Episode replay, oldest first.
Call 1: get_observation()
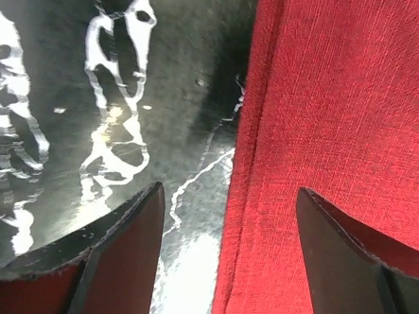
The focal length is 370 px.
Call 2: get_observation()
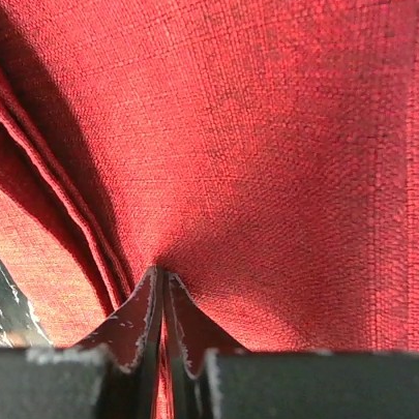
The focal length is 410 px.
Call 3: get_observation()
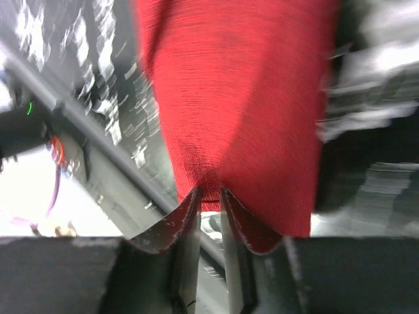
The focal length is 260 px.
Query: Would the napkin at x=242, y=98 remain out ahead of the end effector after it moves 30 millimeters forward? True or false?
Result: False
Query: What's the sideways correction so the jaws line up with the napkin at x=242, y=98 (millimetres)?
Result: Right by 16 millimeters
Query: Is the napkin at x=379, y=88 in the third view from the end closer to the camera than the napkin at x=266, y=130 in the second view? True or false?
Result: False
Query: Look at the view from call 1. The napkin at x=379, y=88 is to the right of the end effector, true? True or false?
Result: True
